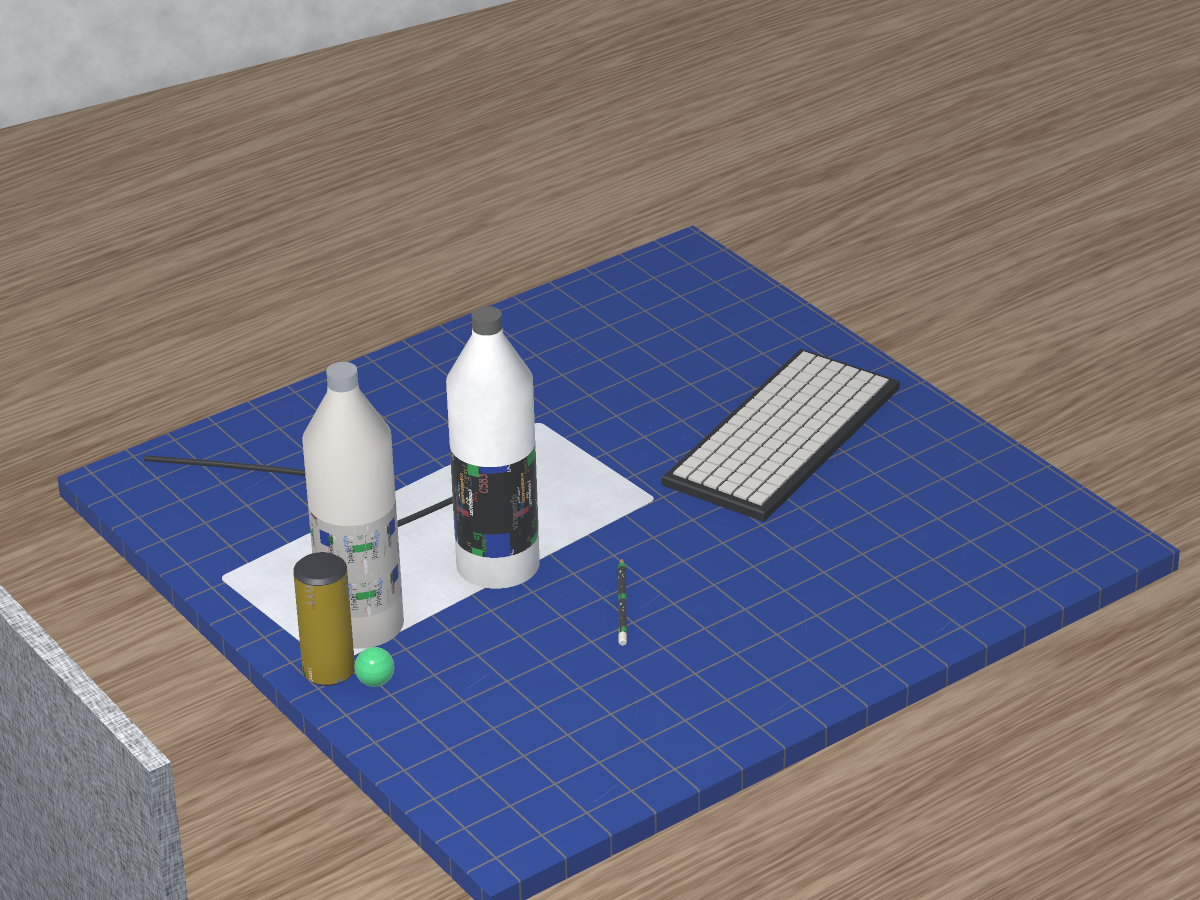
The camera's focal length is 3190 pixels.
Question: Find the depth of the pen near (622,603).
Answer: 3.29 m

Question: Measure the straight-line distance from the bottle near (356,503) to the can near (324,618).
Answer: 0.12 m

Question: what depth is the bottle near (356,503) at
Answer: 3.15 m

Question: Camera distance of the can near (324,618)?
Answer: 3.15 m

Question: Which is closer to where the photo was taken from, the keyboard near (781,434) or point (521,840)?
Answer: Point (521,840)

Question: Tell me which of point (181,511) and point (196,66) is more distant from the lens.
Answer: Point (196,66)

Question: Where along the depth axis is point (119,735), counting from the camera?
Answer: 2.64 m

